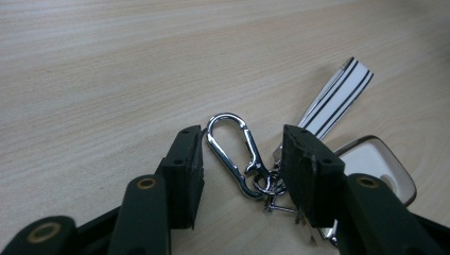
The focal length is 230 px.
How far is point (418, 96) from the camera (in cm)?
18.5
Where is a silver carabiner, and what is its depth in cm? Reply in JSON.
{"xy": [234, 154], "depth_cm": 11.9}
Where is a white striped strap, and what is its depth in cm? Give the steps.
Pixel: (340, 98)
Edge pixels: (323, 88), (347, 109)
Apparent size = √((347 − 323)² + (109 − 88)²) = 32 px
Actual size ≈ 1.8 cm
Distance from the camera = focal length × actual size ÷ apparent size = 230 × 1.8 ÷ 32 = 12.9 cm
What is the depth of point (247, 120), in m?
0.129
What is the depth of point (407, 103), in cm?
17.6
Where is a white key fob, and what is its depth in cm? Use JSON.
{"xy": [380, 164], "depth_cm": 12.5}
